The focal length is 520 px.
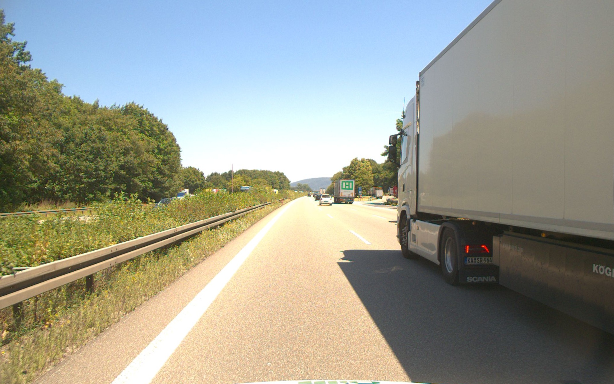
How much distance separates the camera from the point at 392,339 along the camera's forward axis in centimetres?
551

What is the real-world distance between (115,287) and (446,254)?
5.64m

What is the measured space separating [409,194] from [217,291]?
238 inches

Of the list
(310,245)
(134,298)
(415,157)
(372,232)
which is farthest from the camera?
(372,232)

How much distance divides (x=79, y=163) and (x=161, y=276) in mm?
59583

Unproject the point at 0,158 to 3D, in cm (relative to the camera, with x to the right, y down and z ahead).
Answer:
(-2510, -231, 4155)

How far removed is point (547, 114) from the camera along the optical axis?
551 cm

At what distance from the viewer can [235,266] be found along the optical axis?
35.8 ft

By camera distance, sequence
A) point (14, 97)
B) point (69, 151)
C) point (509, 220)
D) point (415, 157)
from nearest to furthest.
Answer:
point (509, 220), point (415, 157), point (14, 97), point (69, 151)

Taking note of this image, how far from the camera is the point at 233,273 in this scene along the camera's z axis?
1029cm

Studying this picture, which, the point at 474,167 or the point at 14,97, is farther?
the point at 14,97

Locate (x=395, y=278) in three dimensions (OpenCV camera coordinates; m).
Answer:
(1.53, 1.57, 9.44)

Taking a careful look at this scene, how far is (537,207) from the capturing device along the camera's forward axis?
5.78 meters

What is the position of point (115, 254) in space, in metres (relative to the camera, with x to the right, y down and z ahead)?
(-3.03, 0.96, 7.97)

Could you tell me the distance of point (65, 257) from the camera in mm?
7138

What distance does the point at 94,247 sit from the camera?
743 centimetres

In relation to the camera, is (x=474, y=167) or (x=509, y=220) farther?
(x=474, y=167)

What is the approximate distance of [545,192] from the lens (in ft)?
18.4

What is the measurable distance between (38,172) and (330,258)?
164ft

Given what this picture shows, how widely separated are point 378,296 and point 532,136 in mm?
3303

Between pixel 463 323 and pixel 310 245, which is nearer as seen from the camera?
pixel 463 323

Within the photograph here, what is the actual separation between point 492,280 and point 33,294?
227 inches

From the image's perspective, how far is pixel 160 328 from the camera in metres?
5.86
